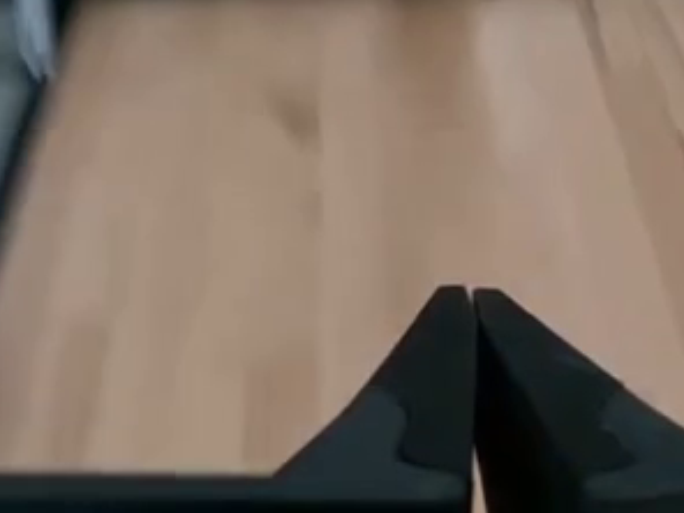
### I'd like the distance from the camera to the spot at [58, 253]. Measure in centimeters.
56.4 cm.

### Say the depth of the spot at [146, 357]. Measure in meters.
0.505 m.

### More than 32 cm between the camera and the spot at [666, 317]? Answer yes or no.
Yes.

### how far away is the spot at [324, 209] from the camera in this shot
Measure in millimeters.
562 mm.

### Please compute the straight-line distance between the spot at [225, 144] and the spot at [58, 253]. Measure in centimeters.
15.0 cm.

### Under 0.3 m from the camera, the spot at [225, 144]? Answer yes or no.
No.

